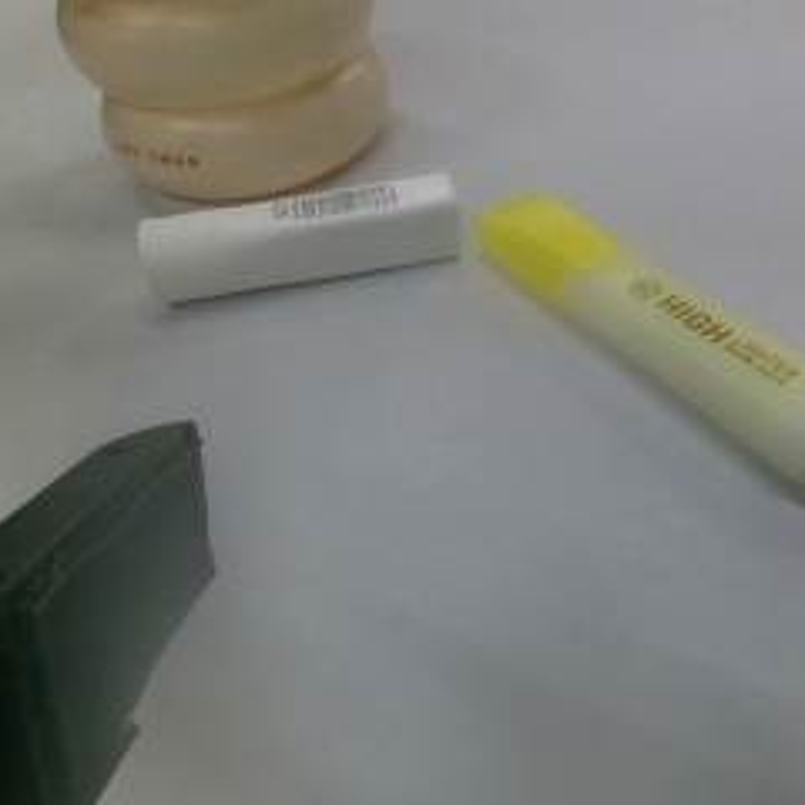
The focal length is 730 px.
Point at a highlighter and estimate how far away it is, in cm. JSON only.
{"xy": [793, 410], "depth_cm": 14.5}
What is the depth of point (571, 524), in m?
0.147
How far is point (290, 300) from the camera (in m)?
0.208
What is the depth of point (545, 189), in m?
0.238
